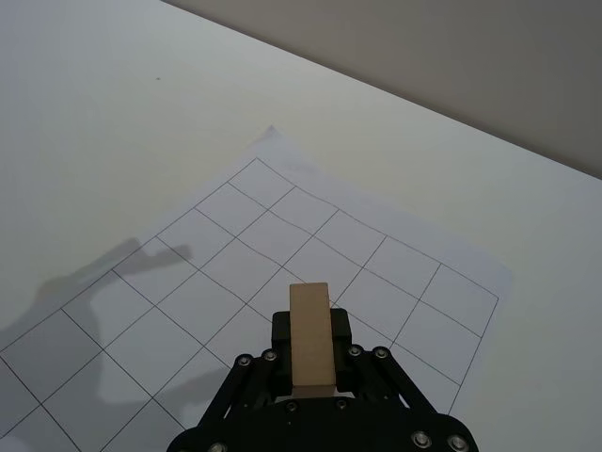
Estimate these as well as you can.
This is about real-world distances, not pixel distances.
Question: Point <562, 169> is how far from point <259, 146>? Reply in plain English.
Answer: I get 26.1 centimeters.

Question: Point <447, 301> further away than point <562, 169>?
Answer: No.

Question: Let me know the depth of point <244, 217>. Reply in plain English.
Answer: Close to 26.6 centimeters.

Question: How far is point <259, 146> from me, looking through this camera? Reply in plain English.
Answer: Depth: 31.4 centimeters.

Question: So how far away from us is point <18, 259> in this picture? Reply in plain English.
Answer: Estimated at 23.2 centimeters.

